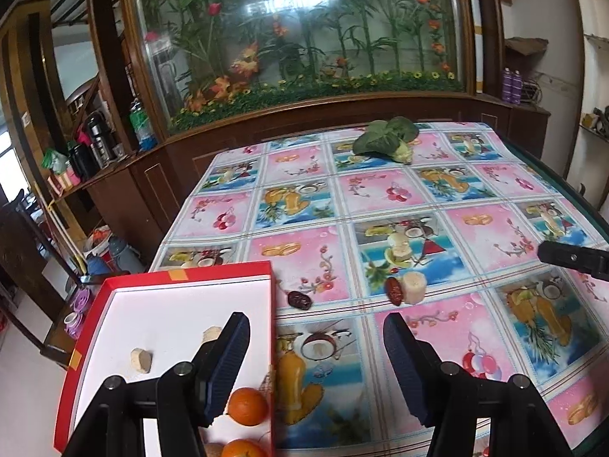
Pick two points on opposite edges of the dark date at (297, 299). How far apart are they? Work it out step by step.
Real size ≈ 2.7 cm
Endpoints: (287, 296), (311, 304)
Size in pixels = √((311 - 287)² + (304 - 296)²) = 25 px
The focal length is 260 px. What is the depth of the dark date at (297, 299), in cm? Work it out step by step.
Depth = focal length · real size / size in pixels = 260 · 2.7 / 25 = 28.1 cm
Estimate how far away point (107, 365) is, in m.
0.21
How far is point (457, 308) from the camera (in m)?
0.24
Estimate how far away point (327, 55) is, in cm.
107.5
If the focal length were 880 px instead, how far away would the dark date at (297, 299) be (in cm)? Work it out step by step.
Depth = focal length · real size / size in pixels = 880 · 2.7 / 25 = 95.0 cm
